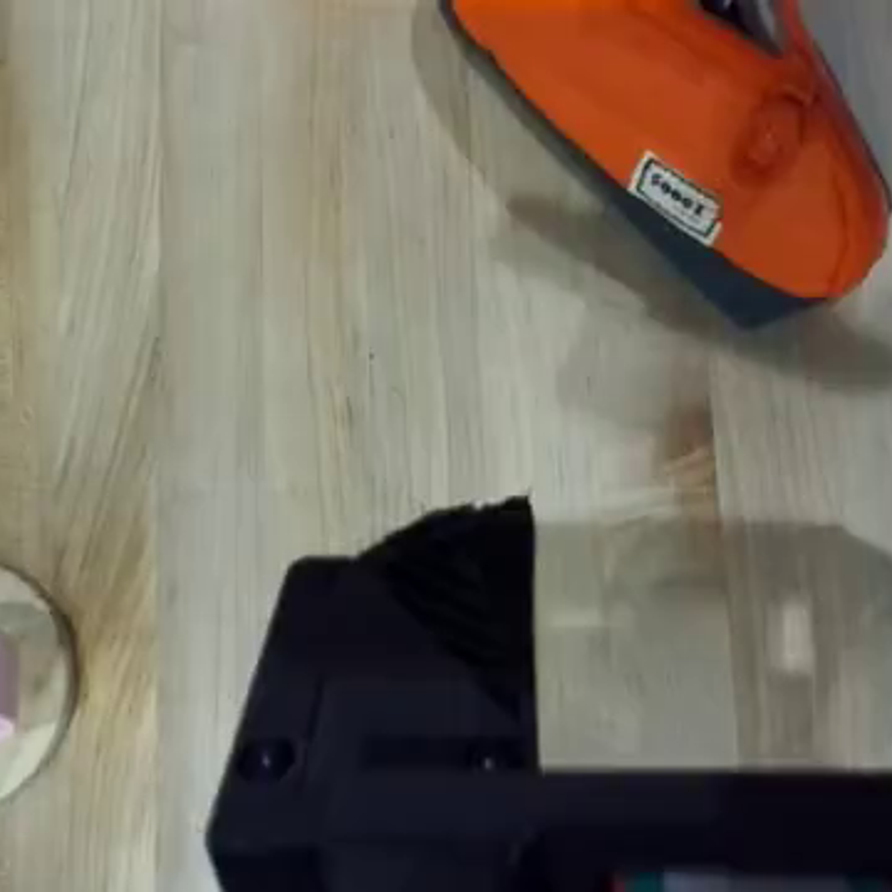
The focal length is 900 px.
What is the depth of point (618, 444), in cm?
35.7
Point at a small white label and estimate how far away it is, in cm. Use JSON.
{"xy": [662, 187], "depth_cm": 32.3}
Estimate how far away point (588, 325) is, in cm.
36.4
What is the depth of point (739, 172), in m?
0.296
